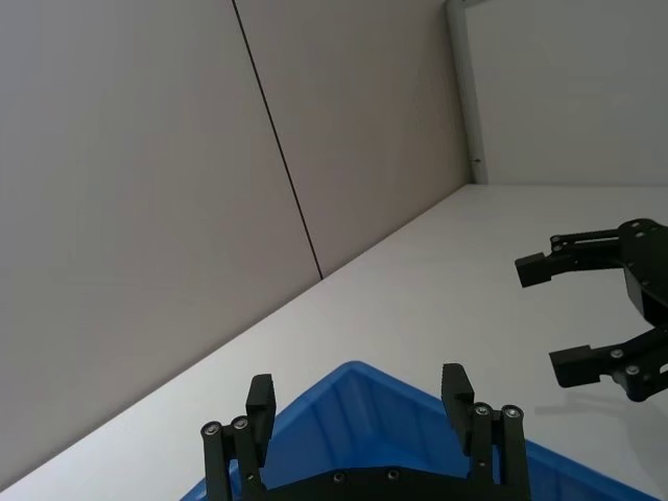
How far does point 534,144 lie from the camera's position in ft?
2.447

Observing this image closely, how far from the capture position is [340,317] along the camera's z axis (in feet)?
1.723

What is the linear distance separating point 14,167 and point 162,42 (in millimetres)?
201

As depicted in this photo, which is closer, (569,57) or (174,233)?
(174,233)

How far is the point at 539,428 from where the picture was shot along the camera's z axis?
1.015ft

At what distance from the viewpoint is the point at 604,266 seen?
0.803 ft

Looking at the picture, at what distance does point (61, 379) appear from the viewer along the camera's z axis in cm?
42.3

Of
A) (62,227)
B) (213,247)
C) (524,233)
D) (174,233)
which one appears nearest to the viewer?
(62,227)

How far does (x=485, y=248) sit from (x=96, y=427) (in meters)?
0.538

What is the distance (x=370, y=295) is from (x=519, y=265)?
0.311 metres

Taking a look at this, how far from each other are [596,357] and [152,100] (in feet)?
1.537

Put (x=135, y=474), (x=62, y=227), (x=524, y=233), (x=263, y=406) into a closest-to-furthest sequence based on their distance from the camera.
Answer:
(x=263, y=406) → (x=135, y=474) → (x=62, y=227) → (x=524, y=233)

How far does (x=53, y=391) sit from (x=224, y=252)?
0.234 meters

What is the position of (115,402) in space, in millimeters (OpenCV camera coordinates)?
(-249, 179, 461)

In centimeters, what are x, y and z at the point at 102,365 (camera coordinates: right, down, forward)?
(-25.6, 13.4, 44.9)

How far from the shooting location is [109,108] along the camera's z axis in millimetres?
426

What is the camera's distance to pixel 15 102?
14.81 inches

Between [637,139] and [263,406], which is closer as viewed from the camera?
[263,406]

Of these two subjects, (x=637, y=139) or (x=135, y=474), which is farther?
(x=637, y=139)

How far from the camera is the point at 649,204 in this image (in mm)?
590

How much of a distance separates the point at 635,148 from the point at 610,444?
1.759ft

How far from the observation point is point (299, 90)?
57.7 centimetres

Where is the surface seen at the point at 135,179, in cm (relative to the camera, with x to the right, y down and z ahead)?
(-22.1, -7.2, 45.1)
